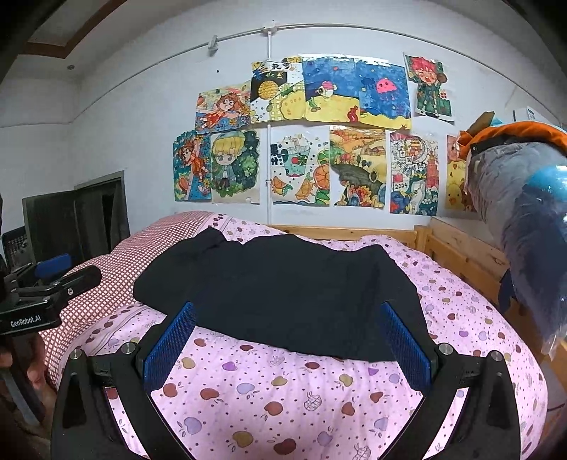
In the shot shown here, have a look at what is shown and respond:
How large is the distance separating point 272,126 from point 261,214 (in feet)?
1.36

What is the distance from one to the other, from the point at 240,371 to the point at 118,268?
374mm

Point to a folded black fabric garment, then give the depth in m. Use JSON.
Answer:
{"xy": [283, 293], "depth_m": 0.313}

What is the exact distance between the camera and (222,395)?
0.607ft

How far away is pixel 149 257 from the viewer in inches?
18.02

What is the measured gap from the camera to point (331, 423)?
160 millimetres

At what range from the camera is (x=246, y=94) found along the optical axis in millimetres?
878

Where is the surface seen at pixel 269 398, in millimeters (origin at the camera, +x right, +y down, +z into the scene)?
(-16, 166, 188)

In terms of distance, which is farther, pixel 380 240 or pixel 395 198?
pixel 395 198

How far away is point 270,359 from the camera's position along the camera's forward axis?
262 millimetres

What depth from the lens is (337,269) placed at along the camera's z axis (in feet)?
1.32

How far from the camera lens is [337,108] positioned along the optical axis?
0.82 metres

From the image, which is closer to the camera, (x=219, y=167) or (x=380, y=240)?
(x=380, y=240)

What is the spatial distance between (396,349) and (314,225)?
901 mm

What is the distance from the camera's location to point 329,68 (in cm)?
76.7

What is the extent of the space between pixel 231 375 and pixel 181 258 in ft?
0.86

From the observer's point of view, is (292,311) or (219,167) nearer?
(292,311)

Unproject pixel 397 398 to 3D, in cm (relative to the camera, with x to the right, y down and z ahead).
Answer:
(12.9, 18.3, 18.1)
